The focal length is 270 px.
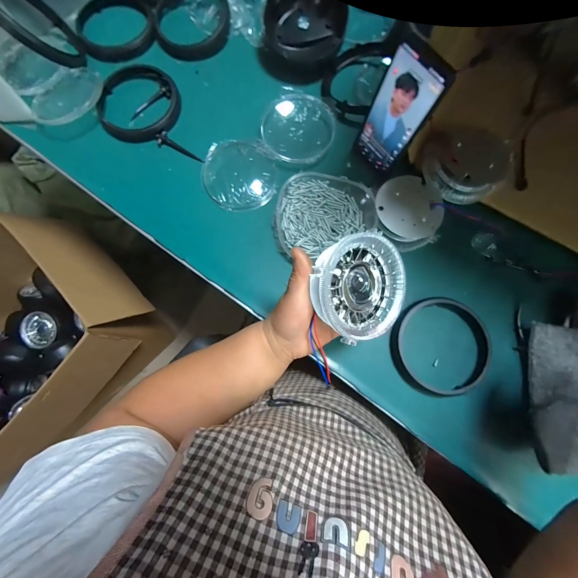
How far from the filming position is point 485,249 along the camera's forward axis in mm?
411

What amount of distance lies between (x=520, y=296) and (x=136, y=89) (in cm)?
70.7

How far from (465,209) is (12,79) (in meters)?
0.79

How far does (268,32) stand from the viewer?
1.508 feet

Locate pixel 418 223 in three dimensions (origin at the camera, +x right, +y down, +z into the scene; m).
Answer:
(0.186, -0.095, 0.382)

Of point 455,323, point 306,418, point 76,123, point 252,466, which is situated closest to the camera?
point 252,466

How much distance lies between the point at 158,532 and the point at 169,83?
59.1cm

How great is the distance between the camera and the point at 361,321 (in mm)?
296

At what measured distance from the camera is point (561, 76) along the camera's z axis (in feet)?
1.32

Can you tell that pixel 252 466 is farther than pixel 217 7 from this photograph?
No

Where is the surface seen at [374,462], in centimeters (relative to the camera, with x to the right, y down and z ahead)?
(9.1, 18.3, 28.0)

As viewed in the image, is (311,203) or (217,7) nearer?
(311,203)

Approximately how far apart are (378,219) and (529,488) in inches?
15.52

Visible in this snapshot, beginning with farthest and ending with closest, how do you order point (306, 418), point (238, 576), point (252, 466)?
point (306, 418)
point (252, 466)
point (238, 576)

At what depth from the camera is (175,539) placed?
0.572 ft

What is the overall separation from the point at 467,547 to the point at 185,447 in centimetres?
26.2

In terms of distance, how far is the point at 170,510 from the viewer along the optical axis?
0.19m

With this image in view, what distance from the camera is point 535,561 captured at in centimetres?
27.0

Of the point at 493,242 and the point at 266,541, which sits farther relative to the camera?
the point at 493,242

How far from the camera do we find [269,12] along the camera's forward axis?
17.35 inches

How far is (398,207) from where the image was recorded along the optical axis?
38.8 centimetres

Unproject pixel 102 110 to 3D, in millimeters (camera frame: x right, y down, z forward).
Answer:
(-314, -301, 447)

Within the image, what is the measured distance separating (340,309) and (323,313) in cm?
1.9
